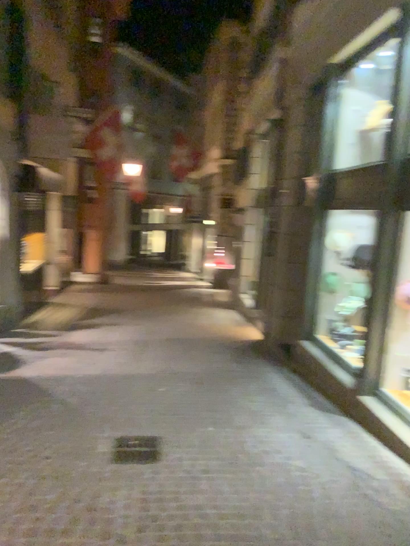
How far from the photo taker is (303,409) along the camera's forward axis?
4.79 metres

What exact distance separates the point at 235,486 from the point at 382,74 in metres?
4.07

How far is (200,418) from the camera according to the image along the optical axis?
14.6ft

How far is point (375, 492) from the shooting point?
125 inches

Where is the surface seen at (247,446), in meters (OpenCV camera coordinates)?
(0.37, 1.52, 3.86)

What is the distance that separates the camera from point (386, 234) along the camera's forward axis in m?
4.38

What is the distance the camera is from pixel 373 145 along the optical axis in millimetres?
4531

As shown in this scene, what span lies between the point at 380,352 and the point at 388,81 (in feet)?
8.80

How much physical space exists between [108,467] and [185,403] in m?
1.51

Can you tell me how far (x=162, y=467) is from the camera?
343 cm

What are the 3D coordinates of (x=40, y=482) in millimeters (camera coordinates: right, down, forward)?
(-1120, 1473, 3102)

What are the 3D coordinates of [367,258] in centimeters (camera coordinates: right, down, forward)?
(168, -9, 466)

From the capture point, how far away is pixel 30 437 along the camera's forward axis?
379cm

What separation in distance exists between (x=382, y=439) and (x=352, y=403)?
0.61 meters

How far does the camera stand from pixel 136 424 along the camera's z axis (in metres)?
4.20

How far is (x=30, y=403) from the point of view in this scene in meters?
4.51
